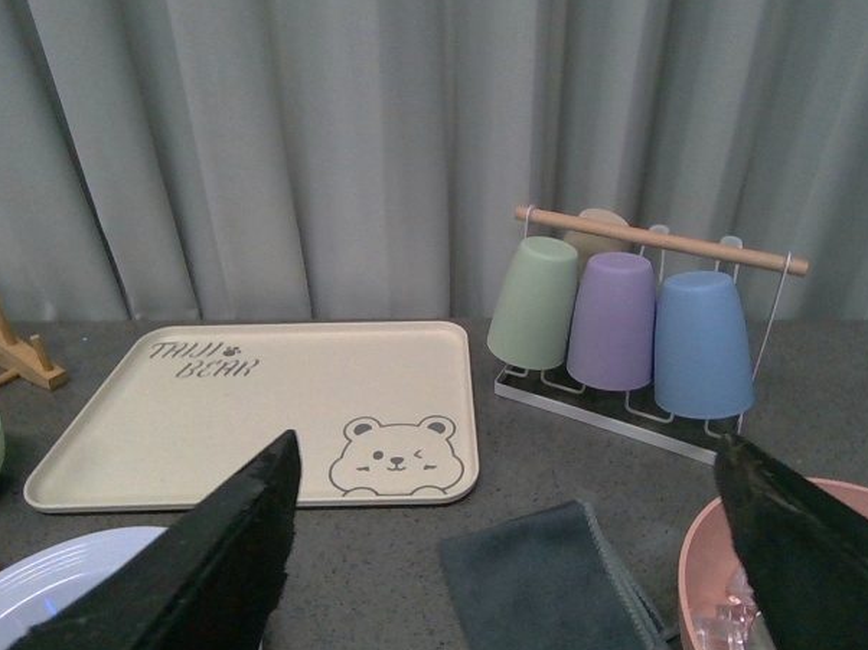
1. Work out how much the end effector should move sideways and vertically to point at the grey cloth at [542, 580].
Right 56 mm; down 287 mm
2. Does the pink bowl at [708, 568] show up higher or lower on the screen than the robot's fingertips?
Lower
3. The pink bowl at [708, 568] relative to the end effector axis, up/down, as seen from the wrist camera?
Down 236 mm
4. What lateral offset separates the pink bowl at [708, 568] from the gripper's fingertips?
Right 149 mm
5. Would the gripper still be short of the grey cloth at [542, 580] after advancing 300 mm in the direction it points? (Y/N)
N
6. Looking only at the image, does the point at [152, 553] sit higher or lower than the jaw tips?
Lower
